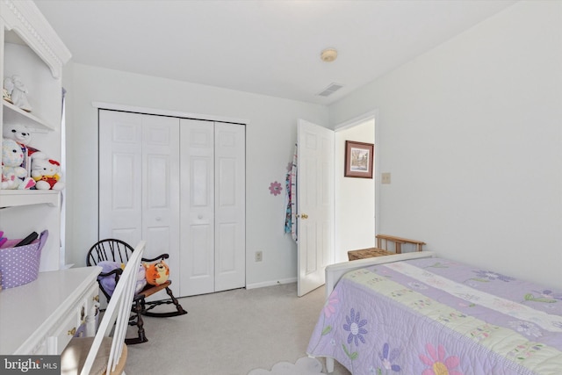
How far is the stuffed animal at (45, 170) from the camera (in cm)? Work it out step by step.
Edges: (40, 151), (40, 189)
Real size ≈ 19.6 cm
Size in pixels = 189 − 151 = 38 px
Focal length ≈ 260 px
Distance = focal length × real size / size in pixels = 260 × 19.6 / 38 = 134.1 cm
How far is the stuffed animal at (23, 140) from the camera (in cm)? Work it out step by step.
Edges: (6, 125), (38, 150)
Real size ≈ 20.6 cm
Size in pixels = √((38 − 6)² + (150 − 125)²) = 41 px
Distance = focal length × real size / size in pixels = 260 × 20.6 / 41 = 130.6 cm
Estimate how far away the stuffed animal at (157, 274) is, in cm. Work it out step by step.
Edges: (145, 273), (169, 273)
Real size ≈ 21.7 cm
Size in pixels = 169 − 145 = 24 px
Distance = focal length × real size / size in pixels = 260 × 21.7 / 24 = 235.1 cm
